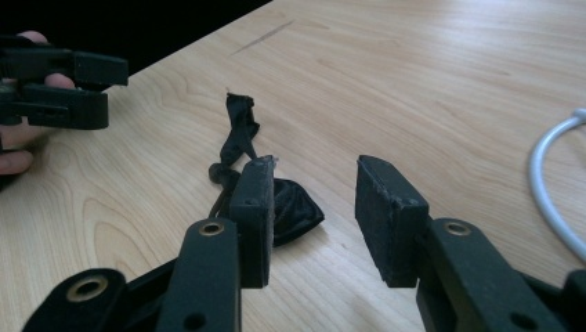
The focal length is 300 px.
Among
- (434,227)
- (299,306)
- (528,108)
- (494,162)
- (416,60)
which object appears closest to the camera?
(434,227)

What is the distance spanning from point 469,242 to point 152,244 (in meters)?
0.167

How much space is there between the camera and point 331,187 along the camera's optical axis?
18.2cm

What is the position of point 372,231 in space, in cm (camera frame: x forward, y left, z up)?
(8.9, -2.4, -2.0)

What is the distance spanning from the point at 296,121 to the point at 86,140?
0.188 m

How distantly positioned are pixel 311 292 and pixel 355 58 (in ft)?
0.682

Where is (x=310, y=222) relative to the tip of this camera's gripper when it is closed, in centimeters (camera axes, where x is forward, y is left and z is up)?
(4.2, 0.0, -2.2)

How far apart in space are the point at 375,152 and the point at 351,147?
0.63 inches

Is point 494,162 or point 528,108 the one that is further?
point 528,108

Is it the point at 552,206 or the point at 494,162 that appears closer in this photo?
the point at 552,206

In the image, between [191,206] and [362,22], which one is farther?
[362,22]

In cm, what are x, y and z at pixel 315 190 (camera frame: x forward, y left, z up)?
(18.3, -1.4, -1.5)

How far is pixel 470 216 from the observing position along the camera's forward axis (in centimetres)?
15.5

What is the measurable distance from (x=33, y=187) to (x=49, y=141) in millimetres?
59

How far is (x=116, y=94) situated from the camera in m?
0.308

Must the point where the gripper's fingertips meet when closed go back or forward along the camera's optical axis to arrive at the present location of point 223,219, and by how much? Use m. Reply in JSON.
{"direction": "back", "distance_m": 0.039}

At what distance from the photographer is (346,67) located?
26.4 centimetres

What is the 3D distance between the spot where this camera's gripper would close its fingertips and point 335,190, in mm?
70

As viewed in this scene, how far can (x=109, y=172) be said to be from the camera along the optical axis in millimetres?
228

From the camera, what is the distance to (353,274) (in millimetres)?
146

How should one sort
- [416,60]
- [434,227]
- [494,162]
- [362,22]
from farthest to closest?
1. [362,22]
2. [416,60]
3. [494,162]
4. [434,227]

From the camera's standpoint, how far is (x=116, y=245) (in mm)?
181

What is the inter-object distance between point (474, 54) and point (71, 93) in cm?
29.2

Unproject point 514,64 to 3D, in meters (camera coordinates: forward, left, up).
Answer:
(0.228, -0.170, 0.078)

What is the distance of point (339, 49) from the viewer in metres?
0.287

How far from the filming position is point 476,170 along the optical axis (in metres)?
0.172

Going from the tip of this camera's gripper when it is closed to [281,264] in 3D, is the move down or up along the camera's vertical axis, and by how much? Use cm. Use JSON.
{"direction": "down", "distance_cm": 4.5}
